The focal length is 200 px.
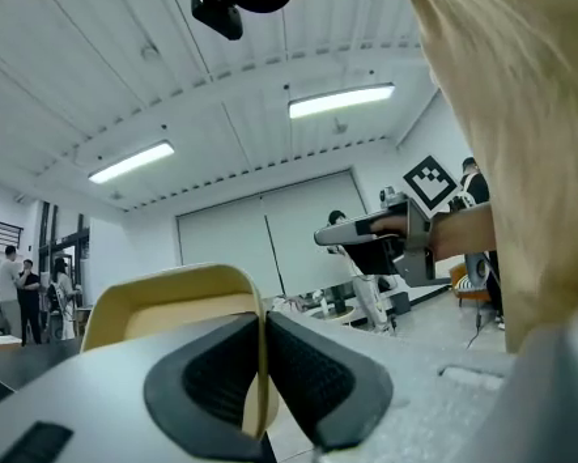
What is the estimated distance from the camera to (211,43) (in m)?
1.12

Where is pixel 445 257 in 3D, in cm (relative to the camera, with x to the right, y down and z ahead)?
(20.6, 3.7, 23.2)

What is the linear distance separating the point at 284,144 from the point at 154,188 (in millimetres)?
2367

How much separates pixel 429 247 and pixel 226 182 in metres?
3.52

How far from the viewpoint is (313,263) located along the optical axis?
337.4 centimetres

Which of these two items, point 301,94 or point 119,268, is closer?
point 301,94

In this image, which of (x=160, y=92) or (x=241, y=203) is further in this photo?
(x=241, y=203)

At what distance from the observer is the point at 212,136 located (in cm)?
223.6

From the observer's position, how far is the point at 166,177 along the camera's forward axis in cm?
275.2

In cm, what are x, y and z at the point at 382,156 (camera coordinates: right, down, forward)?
(179.5, -138.1, 345.0)

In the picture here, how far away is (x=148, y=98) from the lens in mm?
1392

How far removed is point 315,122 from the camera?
2.54 meters

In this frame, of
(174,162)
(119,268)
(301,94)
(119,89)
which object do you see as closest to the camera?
(119,89)

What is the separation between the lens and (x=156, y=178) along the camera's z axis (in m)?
2.69

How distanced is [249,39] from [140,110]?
1.30 meters

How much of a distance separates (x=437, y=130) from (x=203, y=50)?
318.7cm

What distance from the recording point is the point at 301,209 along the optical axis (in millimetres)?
3473

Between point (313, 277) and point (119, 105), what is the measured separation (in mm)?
3538

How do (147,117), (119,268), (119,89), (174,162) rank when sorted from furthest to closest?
(119,268)
(174,162)
(147,117)
(119,89)

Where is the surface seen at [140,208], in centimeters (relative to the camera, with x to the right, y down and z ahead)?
(-295.0, -40.5, 329.4)

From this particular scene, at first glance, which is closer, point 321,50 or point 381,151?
point 321,50

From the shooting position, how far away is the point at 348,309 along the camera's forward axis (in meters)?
2.52

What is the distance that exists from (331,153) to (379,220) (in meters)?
3.53
